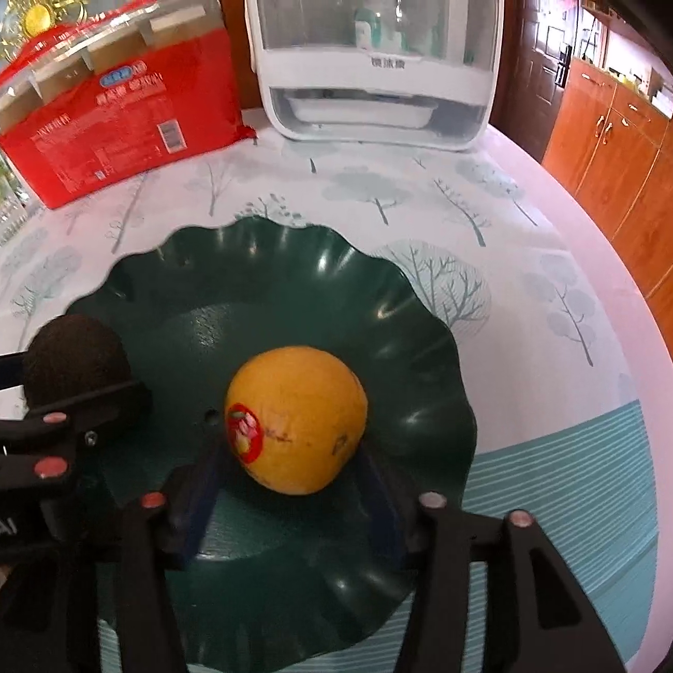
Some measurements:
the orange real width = 45 mm
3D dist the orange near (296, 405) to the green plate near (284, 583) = 82 mm
